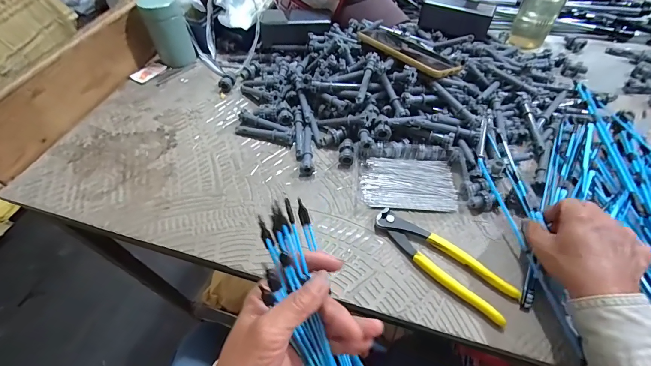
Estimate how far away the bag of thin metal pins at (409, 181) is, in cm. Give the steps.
Edges: (358, 177), (459, 184)
Actual size parallel to the image plane ~ 13.7 cm
Size in the image = sqrt((459 - 358)**2 + (184 - 177)**2) = 101 px
Focal length ~ 320 px
Depth = focal length * actual size / size in the image = 320 * 13.7 / 101 = 43.4 cm
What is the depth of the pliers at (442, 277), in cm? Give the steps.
Edges: (374, 224), (506, 320)
Actual size parallel to the image plane ~ 18.3 cm
Size in the image = sqrt((506 - 374)**2 + (320 - 224)**2) = 163 px
Depth = focal length * actual size / size in the image = 320 * 18.3 / 163 = 35.9 cm
